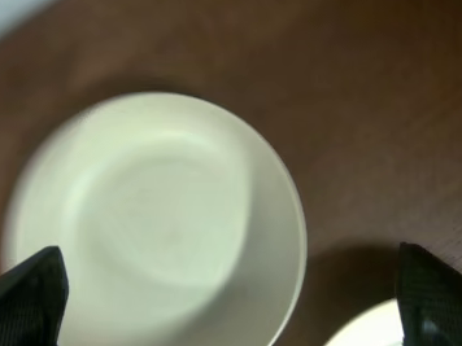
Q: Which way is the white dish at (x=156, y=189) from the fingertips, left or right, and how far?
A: 2.0in to the left
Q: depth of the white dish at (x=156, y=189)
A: 12.8in
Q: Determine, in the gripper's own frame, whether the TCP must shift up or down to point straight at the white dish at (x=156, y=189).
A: down
